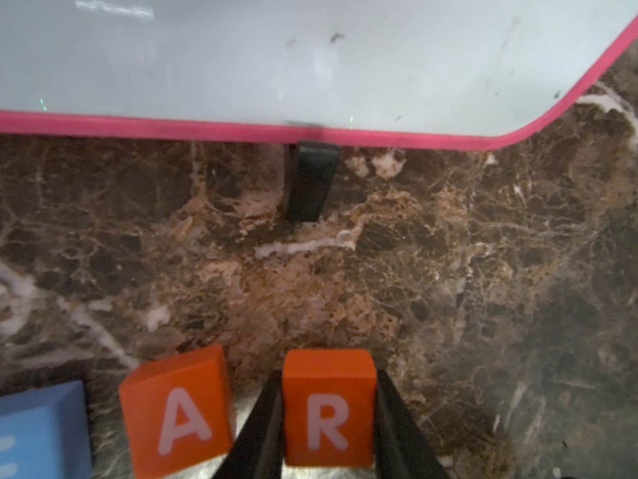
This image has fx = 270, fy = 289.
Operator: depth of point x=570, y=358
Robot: About 14.4 centimetres
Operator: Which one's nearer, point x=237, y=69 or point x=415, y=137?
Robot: Point x=237, y=69
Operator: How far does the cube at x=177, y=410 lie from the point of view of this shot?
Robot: About 8.9 centimetres
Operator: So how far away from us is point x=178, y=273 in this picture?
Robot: About 10.3 centimetres
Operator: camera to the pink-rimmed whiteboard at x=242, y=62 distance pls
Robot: About 7.0 centimetres
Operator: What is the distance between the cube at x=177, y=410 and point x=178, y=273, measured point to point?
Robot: About 4.2 centimetres
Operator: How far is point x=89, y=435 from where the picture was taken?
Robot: About 9.7 centimetres
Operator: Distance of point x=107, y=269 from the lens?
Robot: About 9.8 centimetres
